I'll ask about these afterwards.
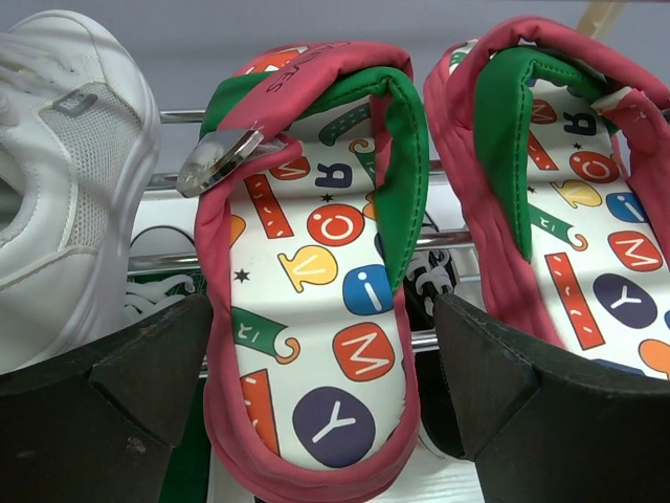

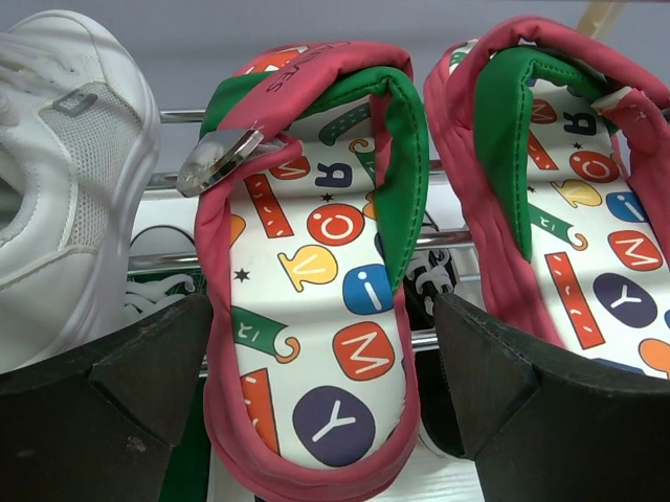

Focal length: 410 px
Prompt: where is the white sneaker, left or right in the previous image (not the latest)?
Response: left

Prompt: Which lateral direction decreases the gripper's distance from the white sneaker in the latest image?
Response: left

